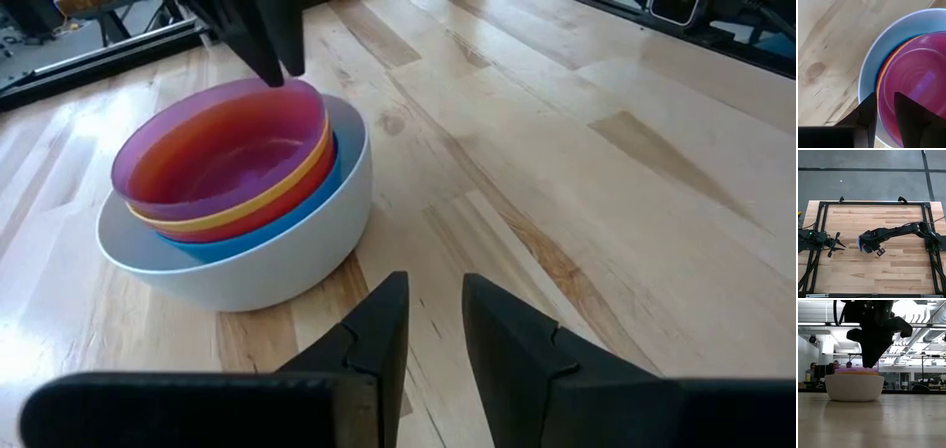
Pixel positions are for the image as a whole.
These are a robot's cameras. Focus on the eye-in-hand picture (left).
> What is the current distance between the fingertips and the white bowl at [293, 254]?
0.11 m.
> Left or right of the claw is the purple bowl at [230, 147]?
Left.
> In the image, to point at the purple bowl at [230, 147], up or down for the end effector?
Up.
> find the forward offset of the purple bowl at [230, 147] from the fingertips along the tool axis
0.18 m.
